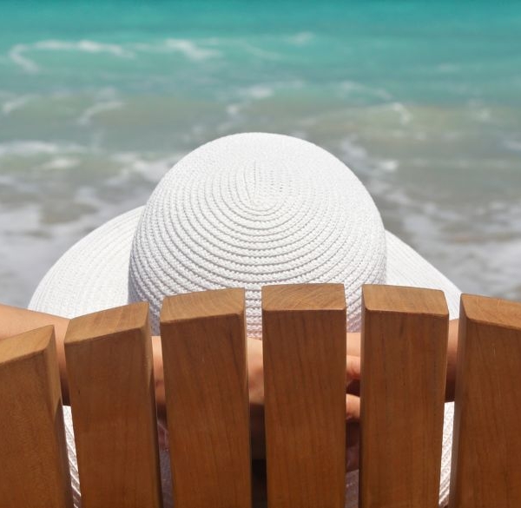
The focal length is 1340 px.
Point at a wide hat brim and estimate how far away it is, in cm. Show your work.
Pixel: (112, 255)
Edges: (39, 283), (452, 283)
Size in pixels = 452 - 39 = 413 px
Real size ~ 34.8 cm
Distance from the camera = focal length * real size / size in pixels = 1340 * 34.8 / 413 = 112.9 cm
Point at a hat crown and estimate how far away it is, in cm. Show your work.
Pixel: (257, 225)
Edges: (135, 234), (379, 214)
Size in pixels = sqrt((379 - 135)**2 + (234 - 214)**2) = 245 px
Real size ~ 17.4 cm
Distance from the camera = focal length * real size / size in pixels = 1340 * 17.4 / 245 = 95.2 cm
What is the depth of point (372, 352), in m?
0.721
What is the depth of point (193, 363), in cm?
72.1
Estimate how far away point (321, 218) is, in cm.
94.7
